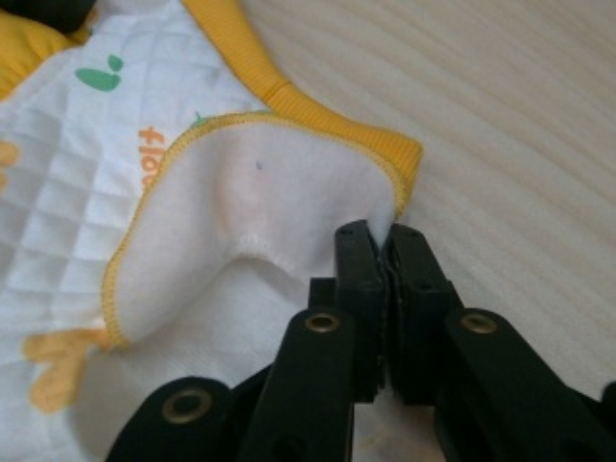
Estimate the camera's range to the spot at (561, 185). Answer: 5.2 inches
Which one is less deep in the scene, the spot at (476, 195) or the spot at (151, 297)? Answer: The spot at (151, 297)
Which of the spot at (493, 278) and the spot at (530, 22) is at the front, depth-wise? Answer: The spot at (493, 278)
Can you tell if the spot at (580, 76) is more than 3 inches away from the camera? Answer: Yep
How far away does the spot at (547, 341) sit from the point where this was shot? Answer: 4.6 inches
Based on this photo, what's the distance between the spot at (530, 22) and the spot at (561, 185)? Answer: 2.7 inches
